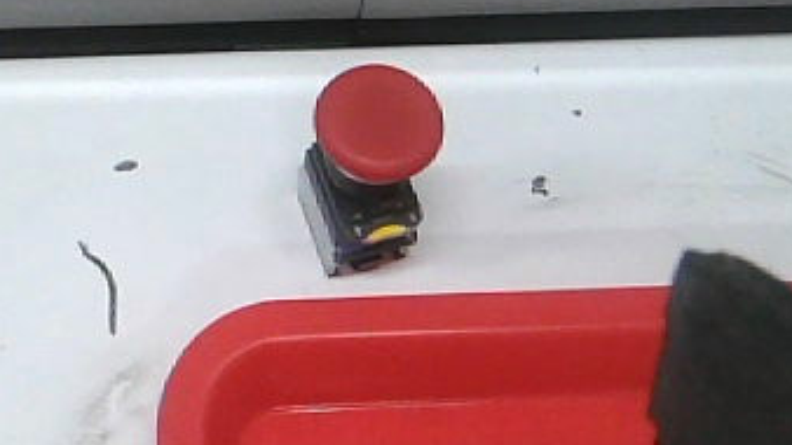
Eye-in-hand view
Teleop here, how wide is the red button so I can set the jaws, in millimeters?
37 millimeters.

